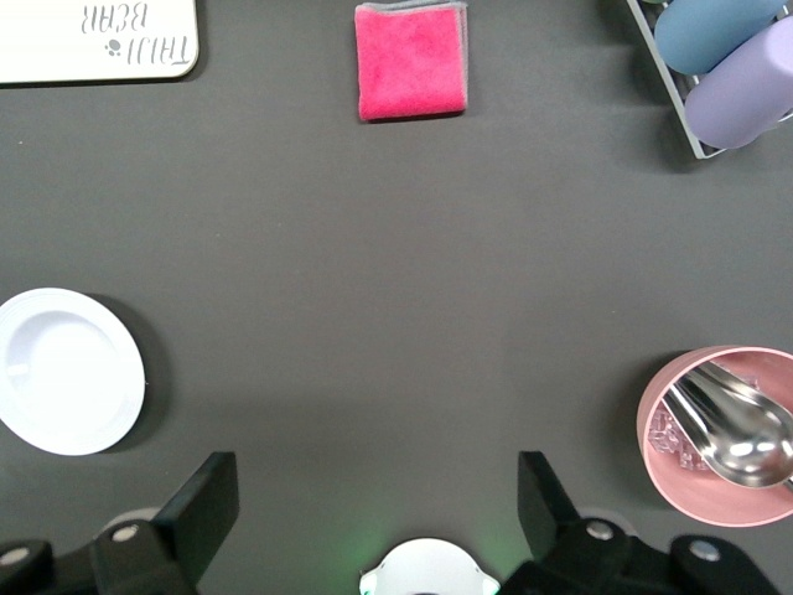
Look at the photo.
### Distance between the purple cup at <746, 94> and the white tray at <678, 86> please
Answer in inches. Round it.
about 4 inches

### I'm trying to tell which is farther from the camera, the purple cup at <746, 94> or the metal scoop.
the metal scoop

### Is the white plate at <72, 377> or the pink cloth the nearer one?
the pink cloth

